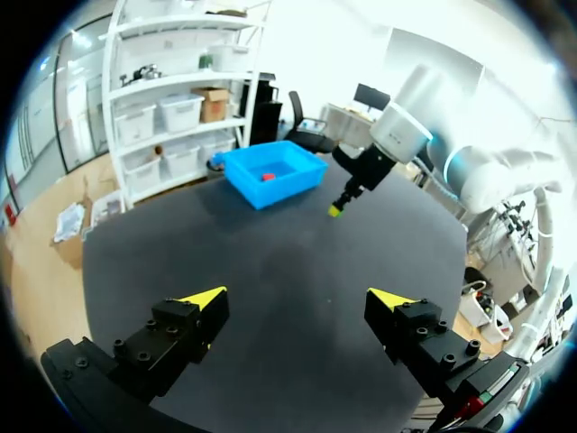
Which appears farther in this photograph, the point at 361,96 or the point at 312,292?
the point at 361,96

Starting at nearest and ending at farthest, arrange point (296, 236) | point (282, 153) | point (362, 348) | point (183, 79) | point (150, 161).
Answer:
point (362, 348) → point (296, 236) → point (282, 153) → point (183, 79) → point (150, 161)

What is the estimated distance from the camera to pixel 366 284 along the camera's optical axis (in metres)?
0.335

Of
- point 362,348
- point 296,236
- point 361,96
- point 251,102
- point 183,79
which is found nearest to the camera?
point 362,348

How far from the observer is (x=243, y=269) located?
1.005ft

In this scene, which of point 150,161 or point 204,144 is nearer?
point 150,161

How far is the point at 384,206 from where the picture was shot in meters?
0.560

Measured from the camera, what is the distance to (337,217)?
460 mm

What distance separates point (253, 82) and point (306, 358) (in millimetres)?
1639

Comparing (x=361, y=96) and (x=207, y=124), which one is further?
(x=361, y=96)

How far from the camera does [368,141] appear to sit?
279.0cm

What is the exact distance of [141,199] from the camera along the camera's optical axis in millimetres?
1163

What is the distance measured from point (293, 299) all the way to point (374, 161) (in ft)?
0.905

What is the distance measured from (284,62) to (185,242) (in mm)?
2345

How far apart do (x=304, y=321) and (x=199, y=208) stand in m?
0.311

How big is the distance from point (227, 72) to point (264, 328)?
1.530m

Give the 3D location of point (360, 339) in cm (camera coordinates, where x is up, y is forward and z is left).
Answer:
(-19.2, 25.2, -10.3)

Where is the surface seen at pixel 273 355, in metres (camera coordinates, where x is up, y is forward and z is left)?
(-0.188, 0.215, 0.032)

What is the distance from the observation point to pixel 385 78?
2361 mm

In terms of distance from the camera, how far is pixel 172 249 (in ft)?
0.955

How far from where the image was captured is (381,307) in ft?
0.282

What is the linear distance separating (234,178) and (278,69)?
2083 millimetres

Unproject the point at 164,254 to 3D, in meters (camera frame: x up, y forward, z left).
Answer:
(-0.061, 0.277, 0.236)
